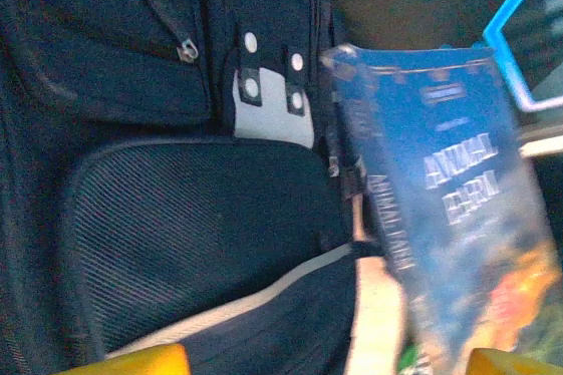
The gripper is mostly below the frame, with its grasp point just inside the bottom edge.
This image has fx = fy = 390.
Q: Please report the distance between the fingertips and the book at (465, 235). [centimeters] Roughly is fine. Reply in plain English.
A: Roughly 11 centimeters.
